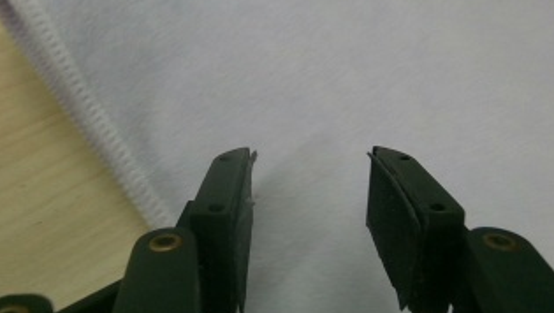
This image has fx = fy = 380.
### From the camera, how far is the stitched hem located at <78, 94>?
Its depth is about 11.5 centimeters.

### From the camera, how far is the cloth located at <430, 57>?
Its depth is about 19.3 centimeters.

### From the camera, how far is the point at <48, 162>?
Its depth is about 13.1 centimeters.

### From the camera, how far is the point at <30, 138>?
Its depth is about 13.4 centimeters.

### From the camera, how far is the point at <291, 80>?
Its depth is about 16.4 centimeters.

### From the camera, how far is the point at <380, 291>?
Its depth is about 11.6 centimeters.

